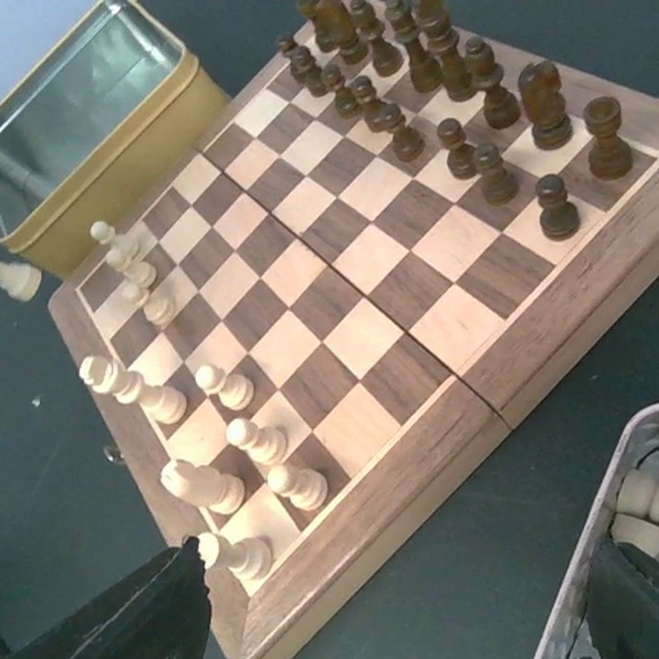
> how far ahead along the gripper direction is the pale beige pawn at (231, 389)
Around 16.9 centimetres.
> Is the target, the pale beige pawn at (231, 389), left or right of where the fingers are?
Left.
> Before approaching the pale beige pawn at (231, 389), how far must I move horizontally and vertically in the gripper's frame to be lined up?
Left by 7.4 centimetres and down by 5.6 centimetres.
